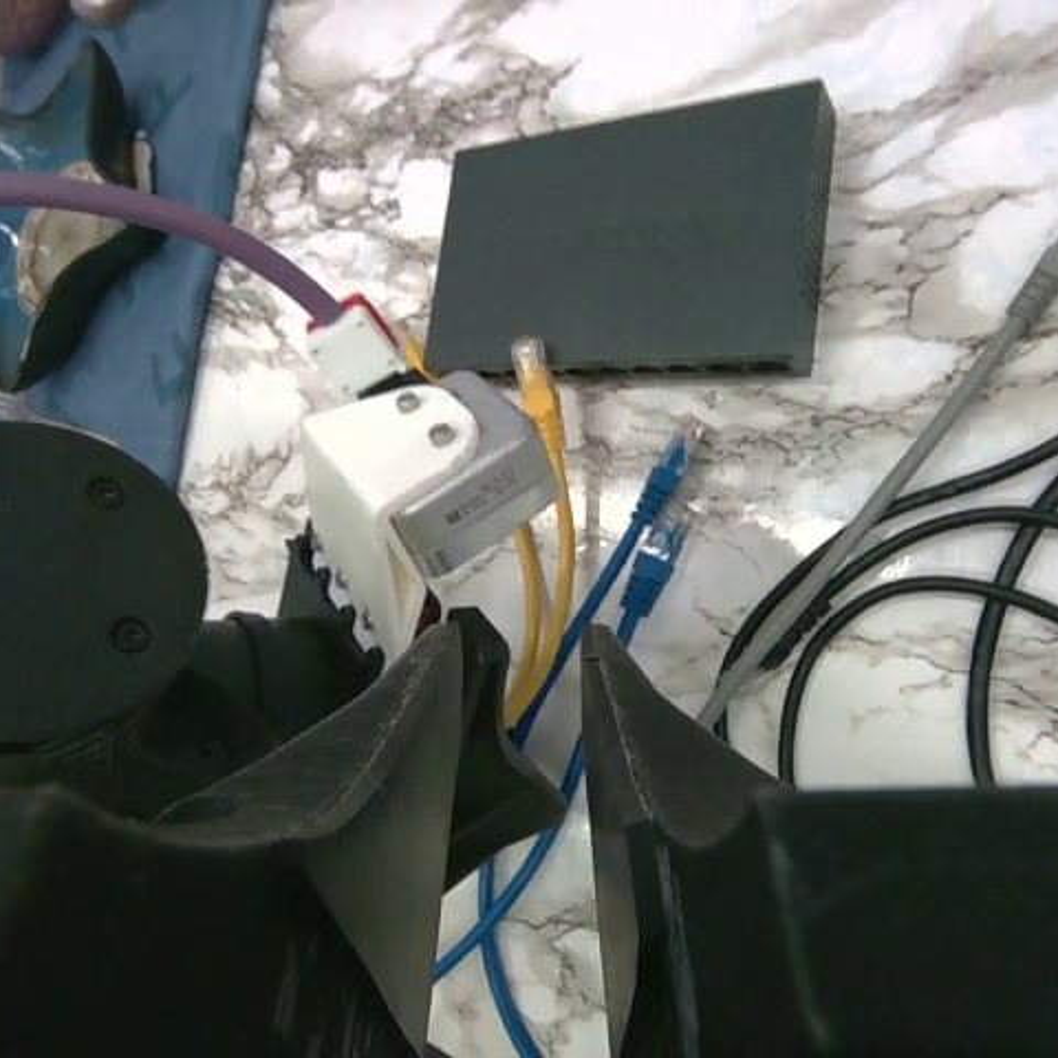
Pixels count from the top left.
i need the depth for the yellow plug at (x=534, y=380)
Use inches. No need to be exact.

roughly 13 in

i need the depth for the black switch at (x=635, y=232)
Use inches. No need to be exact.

roughly 13 in

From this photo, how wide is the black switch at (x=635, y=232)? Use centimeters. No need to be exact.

roughly 10 cm

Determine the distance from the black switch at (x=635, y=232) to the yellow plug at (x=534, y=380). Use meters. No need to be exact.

roughly 0.07 m

